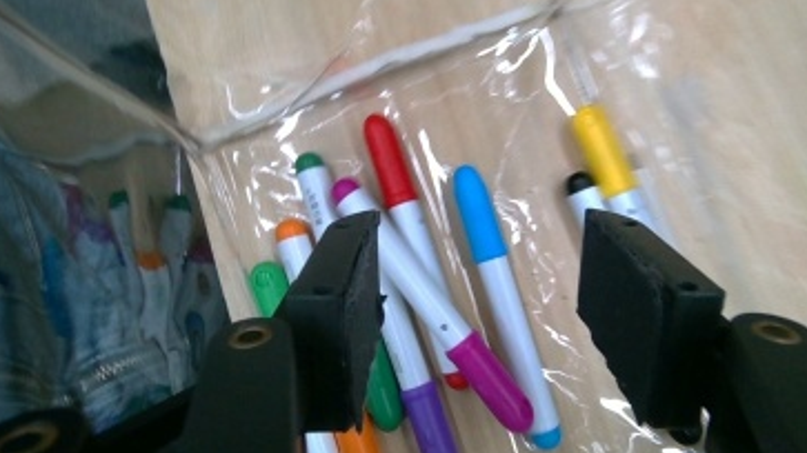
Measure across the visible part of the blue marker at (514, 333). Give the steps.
Actual size ~ 13.5 cm
Endpoints: (462, 168), (550, 447)
Apparent size = sqrt((550 - 462)**2 + (447 - 168)**2) = 293 px
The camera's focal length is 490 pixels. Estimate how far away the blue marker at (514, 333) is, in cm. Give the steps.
Distance = focal length * actual size / apparent size = 490 * 13.5 / 293 = 22.6 cm
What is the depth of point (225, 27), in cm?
25.3
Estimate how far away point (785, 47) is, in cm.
25.7
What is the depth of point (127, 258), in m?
0.246
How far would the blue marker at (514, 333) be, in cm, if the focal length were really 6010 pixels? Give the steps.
Distance = focal length * actual size / apparent size = 6010 * 13.5 / 293 = 276.9 cm
